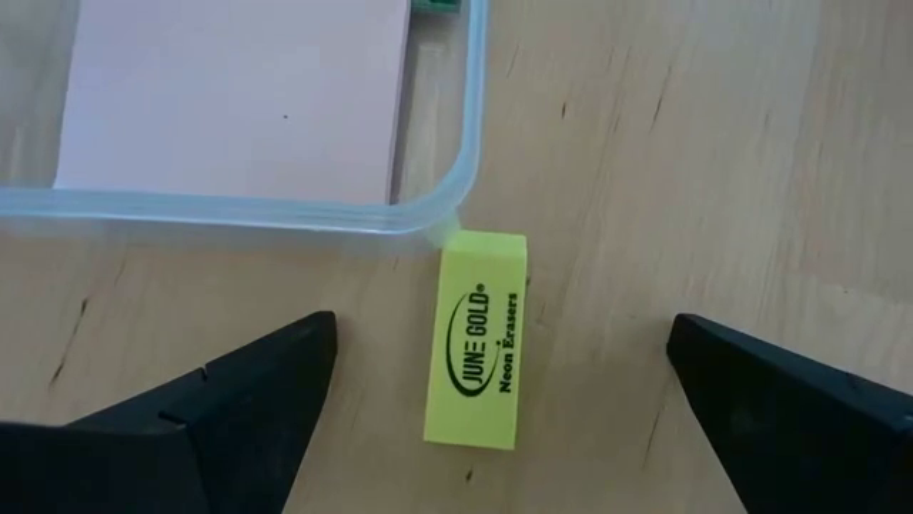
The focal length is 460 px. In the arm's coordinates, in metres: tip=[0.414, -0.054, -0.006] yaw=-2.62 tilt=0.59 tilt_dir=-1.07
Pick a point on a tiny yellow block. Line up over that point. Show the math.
Tiny yellow block: pixel (478, 343)
Going straight down, the gripper lands at: (503, 342)
Gap right in the image ~ -0.006 m
Gap up in the image ~ -0.001 m
Image right, in the arm's axes = (cos(yaw), sin(yaw)) = (cos(-2.62), sin(-2.62)) = (-0.867, -0.498)
Image up, in the arm's axes = (-sin(yaw), cos(yaw)) = (0.498, -0.867)
Move = gap right * image right + gap up * image up = -0.006 * (-0.867, -0.498) + (-0.001) * (0.498, -0.867) = (0.005, 0.004) m
Goal = tip + move = (0.414, -0.054) + (0.005, 0.004) = (0.419, -0.050) m
Distance to move = sqrt(0.005**2 + 0.004**2) = 0.006 m
Lined up already (within 0.02 m)? 0.006 < 0.02, so yes
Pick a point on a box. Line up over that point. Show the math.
Box: pixel (430, 230)
Going straight down, the gripper lands at: (503, 342)
Gap right in the image ~ -0.017 m
Gap up in the image ~ 0.026 m
Image right, in the arm's axes = (cos(yaw), sin(yaw)) = (cos(-2.62), sin(-2.62)) = (-0.867, -0.498)
Image up, in the arm's axes = (-sin(yaw), cos(yaw)) = (0.498, -0.867)
Move = gap right * image right + gap up * image up = -0.017 * (-0.867, -0.498) + 0.026 * (0.498, -0.867) = (0.028, -0.014) m
Goal = tip + move = (0.414, -0.054) + (0.028, -0.014) = (0.442, -0.068) m
Distance to move = sqrt(0.028**2 + (-0.014)**2) = 0.031 m
Lined up already (within 0.02 m)? 0.031 >= 0.02, so no
